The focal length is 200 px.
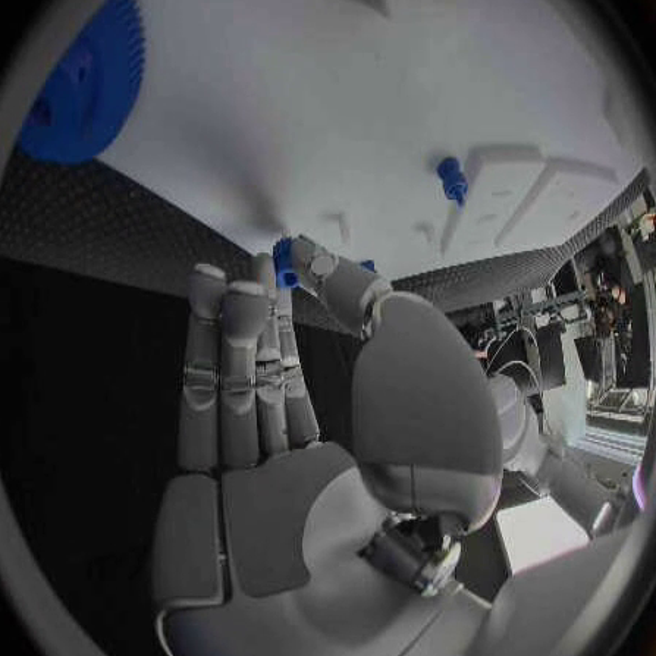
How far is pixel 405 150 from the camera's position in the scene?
0.080 metres

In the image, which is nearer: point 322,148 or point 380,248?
point 322,148

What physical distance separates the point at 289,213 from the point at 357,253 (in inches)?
3.11

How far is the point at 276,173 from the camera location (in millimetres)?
86

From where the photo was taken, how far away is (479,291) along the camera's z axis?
37.4cm

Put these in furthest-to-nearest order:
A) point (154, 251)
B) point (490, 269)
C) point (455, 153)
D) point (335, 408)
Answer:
point (335, 408), point (490, 269), point (154, 251), point (455, 153)

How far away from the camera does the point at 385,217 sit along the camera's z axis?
0.132 metres

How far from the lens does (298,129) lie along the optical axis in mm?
67

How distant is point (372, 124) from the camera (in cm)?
6.8

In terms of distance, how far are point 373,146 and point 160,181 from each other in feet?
0.345

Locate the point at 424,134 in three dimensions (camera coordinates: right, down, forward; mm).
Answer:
(46, -73, 71)

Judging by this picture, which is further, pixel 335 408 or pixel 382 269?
pixel 335 408

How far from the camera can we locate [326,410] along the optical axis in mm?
1195

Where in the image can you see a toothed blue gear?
[79, 75]

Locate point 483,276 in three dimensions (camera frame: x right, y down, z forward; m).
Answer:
(0.273, -0.072, 0.282)

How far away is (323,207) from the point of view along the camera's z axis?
0.381 feet

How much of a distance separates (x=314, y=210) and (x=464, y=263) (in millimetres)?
218

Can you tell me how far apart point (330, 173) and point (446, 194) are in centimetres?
6.4
